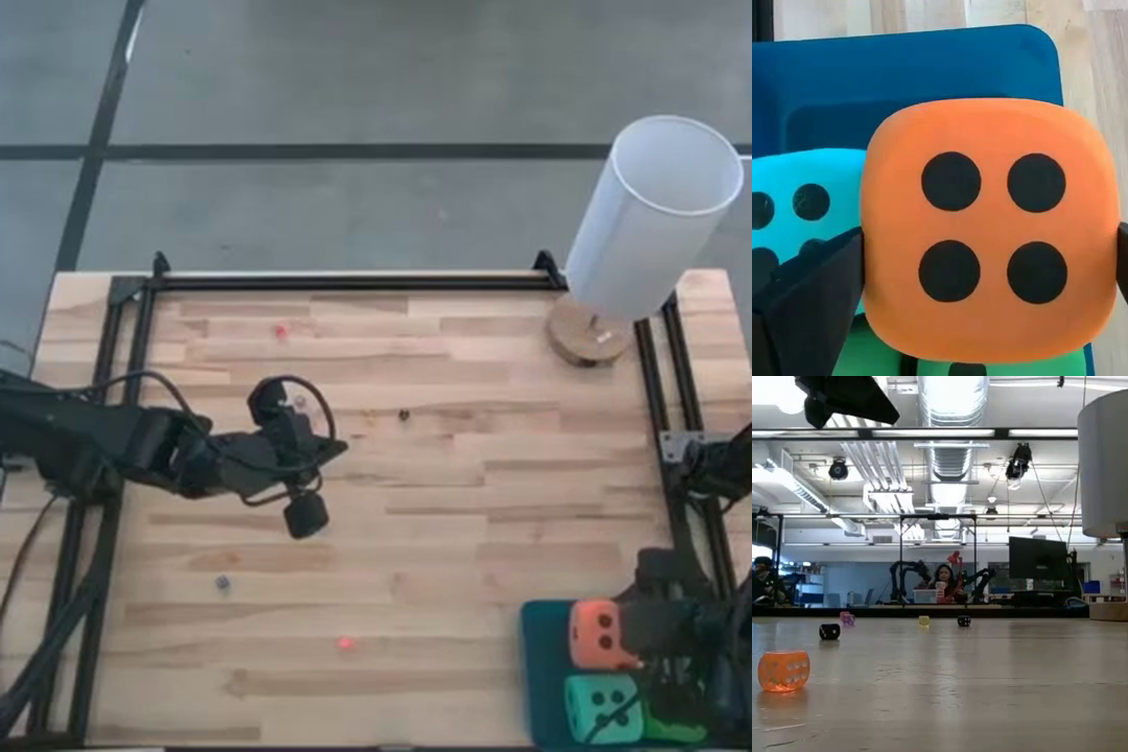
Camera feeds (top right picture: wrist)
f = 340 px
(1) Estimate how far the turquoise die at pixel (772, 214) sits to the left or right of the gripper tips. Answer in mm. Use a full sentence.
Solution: In the left-right direction, the turquoise die at pixel (772, 214) is displaced from the claw by 96 mm left.
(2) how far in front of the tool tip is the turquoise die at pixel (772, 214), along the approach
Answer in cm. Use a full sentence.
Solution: The gripper's remaining advance to be level with the turquoise die at pixel (772, 214) is 4.1 cm.
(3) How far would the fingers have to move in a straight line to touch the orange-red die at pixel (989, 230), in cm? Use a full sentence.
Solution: The gap between the jaw tips and the orange-red die at pixel (989, 230) is about 1.5 cm.
